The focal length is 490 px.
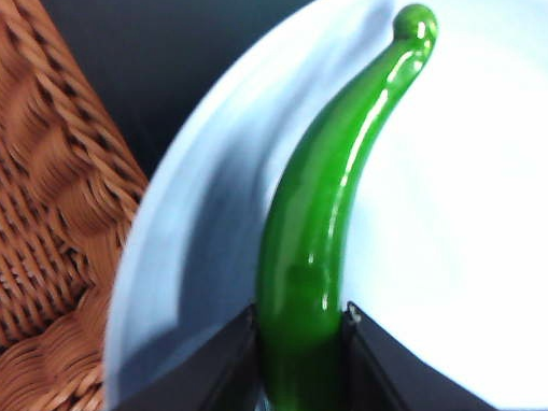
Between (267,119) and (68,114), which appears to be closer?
(267,119)

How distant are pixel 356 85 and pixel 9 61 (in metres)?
0.145

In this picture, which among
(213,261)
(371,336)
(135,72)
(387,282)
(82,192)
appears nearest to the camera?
(371,336)

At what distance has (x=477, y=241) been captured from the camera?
18.3cm

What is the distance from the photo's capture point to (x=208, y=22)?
25.6cm

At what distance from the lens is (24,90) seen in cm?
19.8

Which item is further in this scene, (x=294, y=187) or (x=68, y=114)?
(x=68, y=114)

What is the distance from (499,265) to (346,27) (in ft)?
0.352

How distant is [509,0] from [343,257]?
12.8 cm

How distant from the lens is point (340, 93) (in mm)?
125

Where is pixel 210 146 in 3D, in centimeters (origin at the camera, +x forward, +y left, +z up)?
(13.8, 1.8, 1.6)

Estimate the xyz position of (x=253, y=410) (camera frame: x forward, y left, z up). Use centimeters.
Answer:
(11.6, 0.5, -4.9)

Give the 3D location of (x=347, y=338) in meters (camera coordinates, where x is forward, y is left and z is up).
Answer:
(0.113, -0.017, -0.031)

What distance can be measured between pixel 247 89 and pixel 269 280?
58mm

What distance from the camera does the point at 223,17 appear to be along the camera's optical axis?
258 millimetres

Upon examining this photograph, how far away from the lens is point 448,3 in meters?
0.169

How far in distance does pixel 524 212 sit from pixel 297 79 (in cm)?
10.9

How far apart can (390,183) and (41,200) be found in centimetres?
15.3

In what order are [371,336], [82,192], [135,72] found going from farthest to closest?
[135,72] > [82,192] > [371,336]

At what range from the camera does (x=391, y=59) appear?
0.407 feet

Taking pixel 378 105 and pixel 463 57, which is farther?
pixel 463 57

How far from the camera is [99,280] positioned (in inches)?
8.29

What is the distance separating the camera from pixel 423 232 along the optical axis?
176mm
